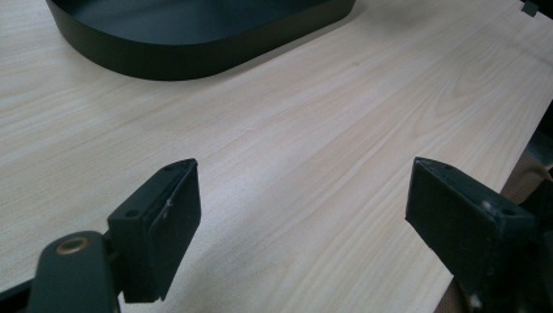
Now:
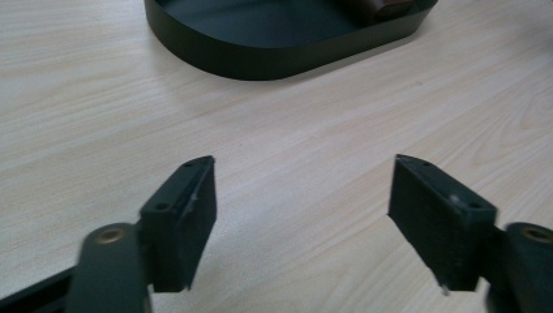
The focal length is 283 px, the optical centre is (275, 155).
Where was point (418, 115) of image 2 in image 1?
[356, 95]
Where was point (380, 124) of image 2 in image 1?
[319, 109]
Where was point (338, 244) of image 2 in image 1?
[283, 235]
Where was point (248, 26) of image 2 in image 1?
[174, 24]
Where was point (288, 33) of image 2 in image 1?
[219, 27]
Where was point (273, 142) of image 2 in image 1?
[208, 141]
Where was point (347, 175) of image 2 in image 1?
[289, 164]
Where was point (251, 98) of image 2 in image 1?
[182, 98]
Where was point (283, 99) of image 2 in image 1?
[217, 96]
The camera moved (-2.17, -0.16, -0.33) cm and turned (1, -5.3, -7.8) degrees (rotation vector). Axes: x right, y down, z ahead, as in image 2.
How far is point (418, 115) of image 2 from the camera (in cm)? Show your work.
Same point in image 1: (356, 95)
Lens distortion: small
Corrected for the turn = (356, 95) rotated by (-1, 5.3, 7.8) degrees = (392, 112)
Parallax in x = 392 - 418 = -26 px
Pixels from centre = 392 - 275 = 117 px
Depth = (focal length × move right - pixels from centre × move ahead) / parallax = (283 × (-2.17) - 117 × (-0.33)) / (-26) = (-614.11 - (-38.61)) / (-26) = -575.5 / (-26) = 22.1 cm
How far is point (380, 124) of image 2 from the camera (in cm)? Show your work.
Same point in image 1: (319, 109)
Lens distortion: small
Corrected for the turn = (319, 109) rotated by (-1, 5.3, 7.8) degrees = (352, 121)
Parallax in x = 352 - 380 = -28 px
Pixels from centre = 352 - 275 = 77 px
Depth = (focal length × move right - pixels from centre × move ahead) / parallax = (283 × (-2.17) - 77 × (-0.33)) / (-28) = (-614.11 - (-25.41)) / (-28) = -588.7 / (-28) = 21.0 cm
